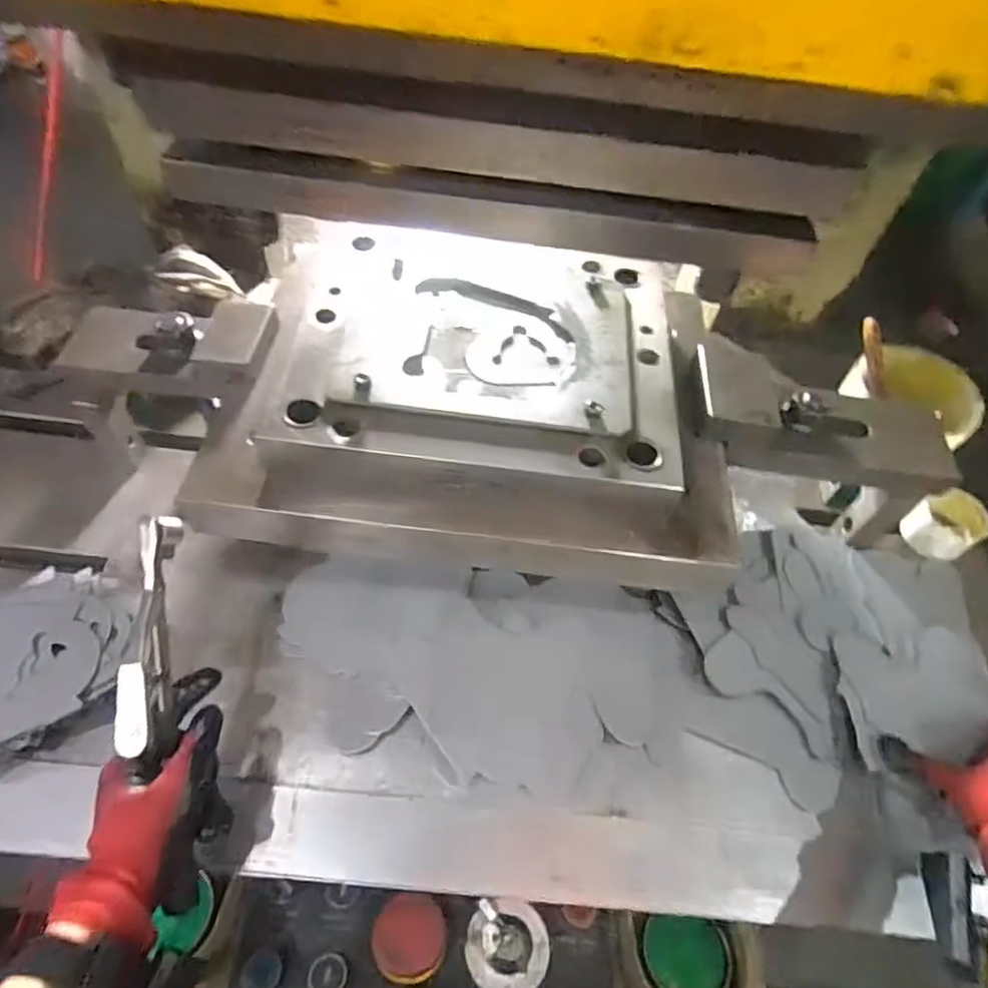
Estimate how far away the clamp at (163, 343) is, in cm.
58.1
